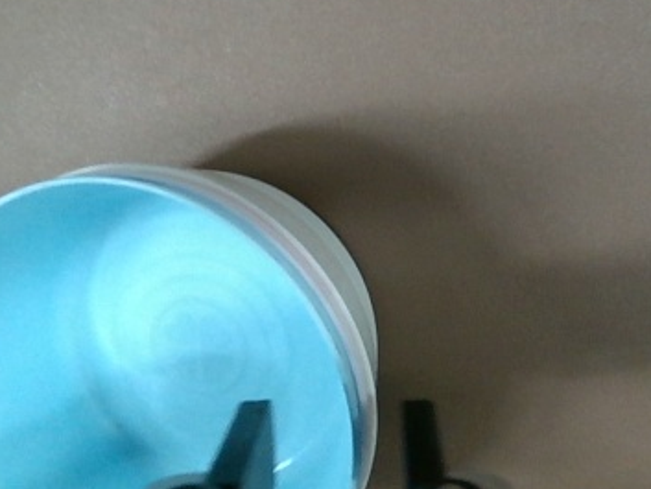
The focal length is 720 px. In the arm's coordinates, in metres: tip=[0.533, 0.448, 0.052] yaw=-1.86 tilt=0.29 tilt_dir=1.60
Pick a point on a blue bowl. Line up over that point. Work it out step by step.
Blue bowl: at (130, 384)
Going straight down, the gripper lands at: (386, 357)
Gap right in the image ≈ -0.072 m
Gap up in the image ≈ -0.008 m
Image right, in the arm's axes = (cos(yaw), sin(yaw)) = (cos(-1.86), sin(-1.86)) = (-0.285, -0.958)
Image up, in the arm's axes = (-sin(yaw), cos(yaw)) = (0.958, -0.285)
Move = gap right · image right + gap up · image up = -0.072 · (-0.285, -0.958) + (-0.008) · (0.958, -0.285) = (0.013, 0.071) m
Target = tip + move = (0.533, 0.448) + (0.013, 0.071) = (0.546, 0.519) m
Length of the move = √(0.013² + 0.071²) = 0.072 m
Lined up before the move (within 0.02 m)? 0.072 ≥ 0.02, so no
